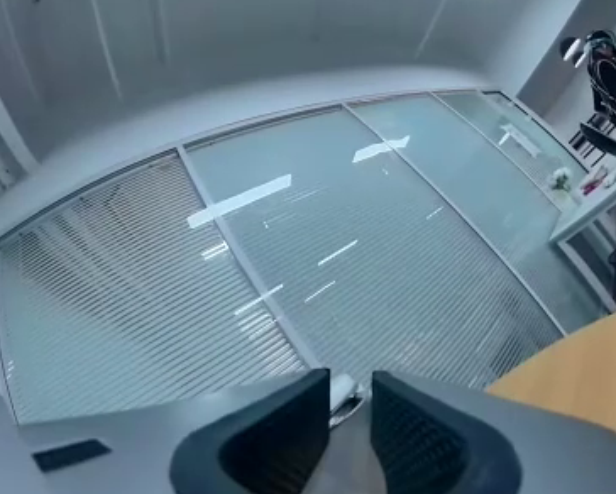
1. Is the spot at (x=523, y=271) farther from the camera than the spot at (x=503, y=22)? True or false?
False.
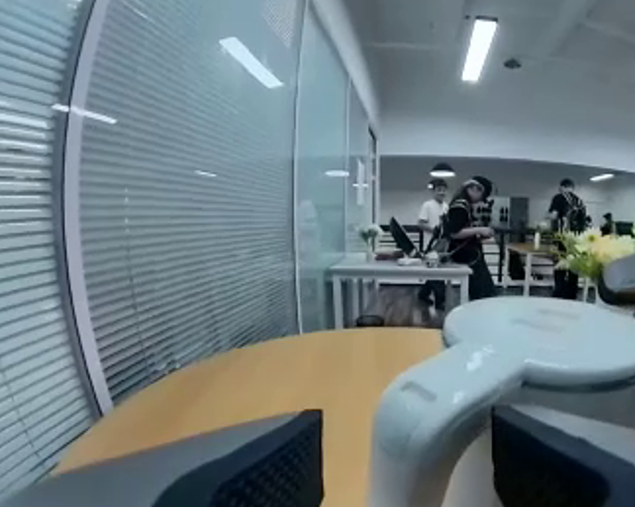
2. Is the spot at (x=467, y=118) farther from the camera than the spot at (x=414, y=349)? True or false?
True.
